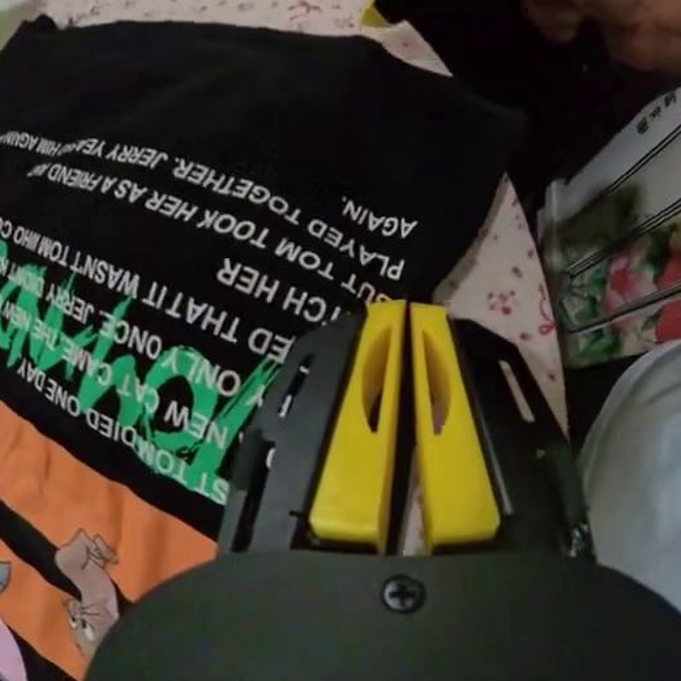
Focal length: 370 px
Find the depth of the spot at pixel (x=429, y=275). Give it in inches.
6.5 in
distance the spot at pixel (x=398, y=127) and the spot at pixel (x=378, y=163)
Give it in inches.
1.1 in
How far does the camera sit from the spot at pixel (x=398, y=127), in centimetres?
16.9 cm
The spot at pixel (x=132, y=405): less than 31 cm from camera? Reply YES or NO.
YES
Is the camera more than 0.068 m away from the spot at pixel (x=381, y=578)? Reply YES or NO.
NO
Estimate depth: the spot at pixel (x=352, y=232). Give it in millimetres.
161 mm
